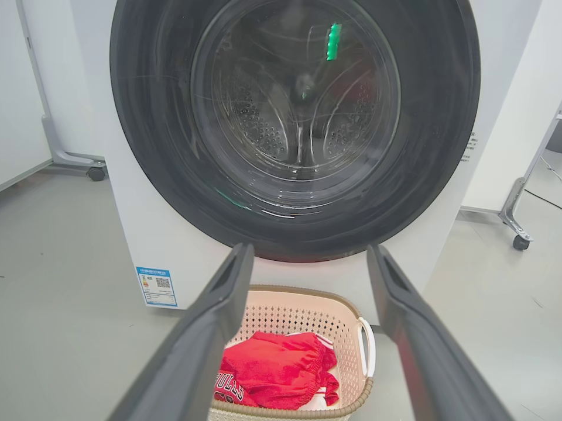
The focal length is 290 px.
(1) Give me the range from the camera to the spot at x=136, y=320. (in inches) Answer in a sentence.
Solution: Measured from the camera, the spot at x=136, y=320 is 22.2 in away.
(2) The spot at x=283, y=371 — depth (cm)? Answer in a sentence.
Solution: The estimated depth of the spot at x=283, y=371 from the camera is 41.4 cm.
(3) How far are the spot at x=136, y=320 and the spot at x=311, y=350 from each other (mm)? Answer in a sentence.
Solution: A straight line from the spot at x=136, y=320 to the spot at x=311, y=350 would be 343 mm long.
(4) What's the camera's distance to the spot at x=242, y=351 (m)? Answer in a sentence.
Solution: Relative to the camera, the spot at x=242, y=351 sits at a depth of 0.440 m.
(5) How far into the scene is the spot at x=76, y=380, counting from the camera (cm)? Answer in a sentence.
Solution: From the lens, the spot at x=76, y=380 is about 45.1 cm away.
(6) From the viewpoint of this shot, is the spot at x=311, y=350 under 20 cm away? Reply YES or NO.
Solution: NO
